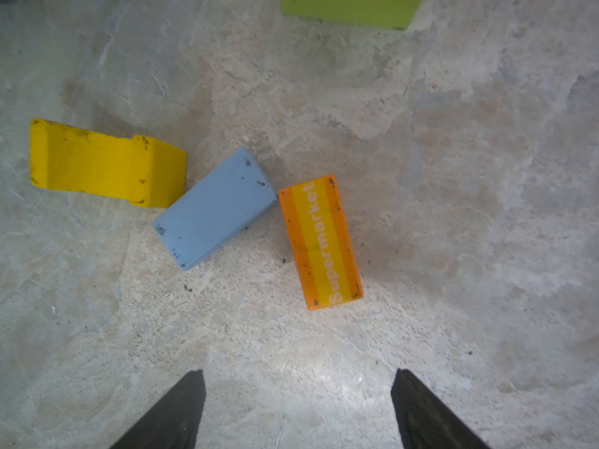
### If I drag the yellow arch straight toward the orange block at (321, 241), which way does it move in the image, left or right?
right

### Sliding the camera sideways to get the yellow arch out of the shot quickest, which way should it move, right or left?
right

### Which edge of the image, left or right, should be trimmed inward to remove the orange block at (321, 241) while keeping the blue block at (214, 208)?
right

